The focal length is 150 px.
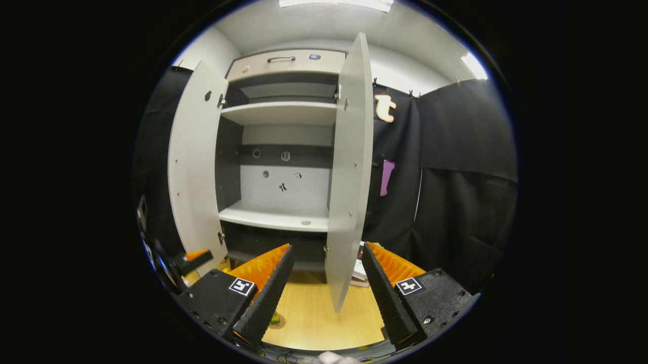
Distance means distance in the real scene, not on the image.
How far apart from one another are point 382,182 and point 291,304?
39.53 inches

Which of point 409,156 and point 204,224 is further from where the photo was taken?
point 409,156

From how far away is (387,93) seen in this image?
2.813ft

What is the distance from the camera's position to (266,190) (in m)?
0.738

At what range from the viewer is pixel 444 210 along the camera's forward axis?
79.5cm

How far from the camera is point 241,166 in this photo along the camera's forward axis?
0.693m

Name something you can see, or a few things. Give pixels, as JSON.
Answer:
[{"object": "bottle", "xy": [274, 319]}]

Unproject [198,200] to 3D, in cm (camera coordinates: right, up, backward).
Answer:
(-43.2, -2.7, -38.2)

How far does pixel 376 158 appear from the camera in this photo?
973 mm

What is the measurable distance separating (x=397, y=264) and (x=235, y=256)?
0.655m

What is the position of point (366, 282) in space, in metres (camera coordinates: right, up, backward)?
(0.173, -0.414, -0.510)

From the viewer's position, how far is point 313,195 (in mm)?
763

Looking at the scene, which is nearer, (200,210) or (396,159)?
(200,210)

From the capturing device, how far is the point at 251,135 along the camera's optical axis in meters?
0.658

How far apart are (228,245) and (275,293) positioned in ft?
2.133

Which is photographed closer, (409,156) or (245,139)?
(245,139)

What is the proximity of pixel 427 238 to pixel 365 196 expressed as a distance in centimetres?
106.8

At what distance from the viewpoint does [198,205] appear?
37.9 cm
